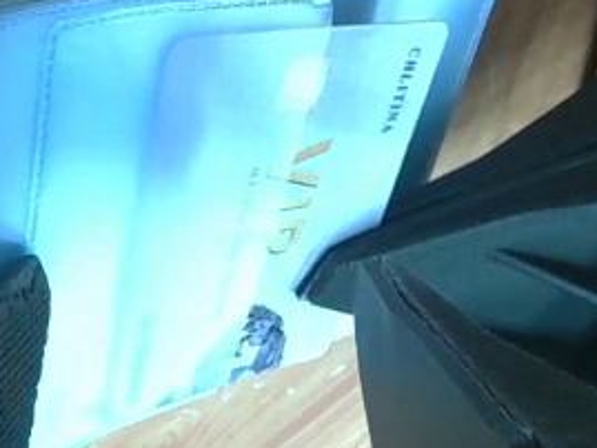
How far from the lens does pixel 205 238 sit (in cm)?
16.9

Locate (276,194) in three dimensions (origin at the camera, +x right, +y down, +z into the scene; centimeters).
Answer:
(-0.4, -0.6, 17.4)

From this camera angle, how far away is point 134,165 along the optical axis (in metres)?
0.146

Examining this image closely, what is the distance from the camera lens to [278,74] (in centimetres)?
15.6

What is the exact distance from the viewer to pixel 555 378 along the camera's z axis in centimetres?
10.1

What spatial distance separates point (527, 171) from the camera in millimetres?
197

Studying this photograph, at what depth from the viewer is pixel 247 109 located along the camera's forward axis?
0.513ft

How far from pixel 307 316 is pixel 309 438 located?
10.8 centimetres

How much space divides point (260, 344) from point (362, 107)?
0.184 feet

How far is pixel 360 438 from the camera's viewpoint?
34.7 centimetres

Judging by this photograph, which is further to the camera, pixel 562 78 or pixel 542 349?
pixel 562 78

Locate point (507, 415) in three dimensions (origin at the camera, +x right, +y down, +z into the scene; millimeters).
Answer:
(18, 17, 88)

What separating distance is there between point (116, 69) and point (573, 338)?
135 mm

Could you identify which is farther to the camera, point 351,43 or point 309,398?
point 309,398

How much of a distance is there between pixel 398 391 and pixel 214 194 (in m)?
0.057

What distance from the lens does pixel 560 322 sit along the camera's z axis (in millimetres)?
220

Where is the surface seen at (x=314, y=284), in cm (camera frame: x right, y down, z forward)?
(0.3, 1.2, 19.7)

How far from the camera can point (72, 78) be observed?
128 mm

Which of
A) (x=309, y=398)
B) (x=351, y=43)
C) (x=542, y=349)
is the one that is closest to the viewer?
(x=351, y=43)

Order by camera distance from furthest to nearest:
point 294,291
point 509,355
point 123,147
point 294,291 > point 123,147 > point 509,355

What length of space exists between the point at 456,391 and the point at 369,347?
42 millimetres

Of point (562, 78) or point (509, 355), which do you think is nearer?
point (509, 355)

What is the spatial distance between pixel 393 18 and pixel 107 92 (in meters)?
0.069
